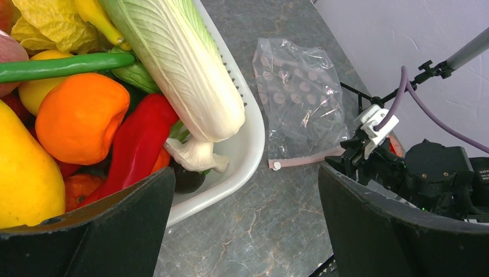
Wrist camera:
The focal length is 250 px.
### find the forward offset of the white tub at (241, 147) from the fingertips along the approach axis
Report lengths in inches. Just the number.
3.8

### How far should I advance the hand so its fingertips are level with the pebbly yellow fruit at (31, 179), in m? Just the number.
0.016

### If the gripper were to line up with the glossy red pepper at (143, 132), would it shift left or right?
left

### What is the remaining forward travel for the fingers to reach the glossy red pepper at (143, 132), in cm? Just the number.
8.4

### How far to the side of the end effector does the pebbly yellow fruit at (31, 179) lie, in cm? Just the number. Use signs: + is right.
-16.2

